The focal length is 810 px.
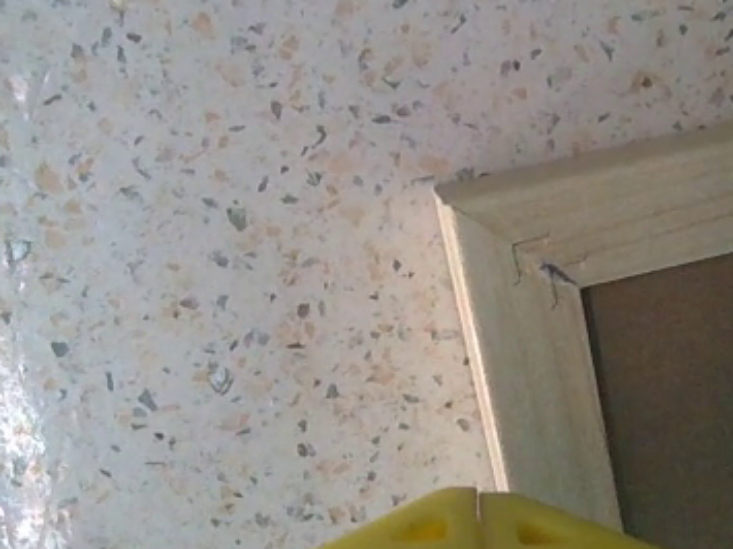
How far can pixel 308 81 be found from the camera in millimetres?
144

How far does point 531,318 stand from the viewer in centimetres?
12.7

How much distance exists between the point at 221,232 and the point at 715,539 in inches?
4.31

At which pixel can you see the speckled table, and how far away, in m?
[124, 143], 0.146 m

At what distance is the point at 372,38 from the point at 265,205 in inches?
1.39

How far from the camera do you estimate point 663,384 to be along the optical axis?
143 mm

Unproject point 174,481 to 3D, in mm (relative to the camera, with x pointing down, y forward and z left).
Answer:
(38, 158, 35)

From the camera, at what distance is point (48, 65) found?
0.143m

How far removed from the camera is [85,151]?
14.6 centimetres

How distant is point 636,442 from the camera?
146 millimetres

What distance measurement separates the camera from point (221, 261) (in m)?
0.150

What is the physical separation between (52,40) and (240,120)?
0.034 meters

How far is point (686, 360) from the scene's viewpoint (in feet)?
0.468

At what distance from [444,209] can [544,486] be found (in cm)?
4.8

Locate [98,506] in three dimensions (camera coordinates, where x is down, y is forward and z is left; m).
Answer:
(0.043, 0.159, 0.049)
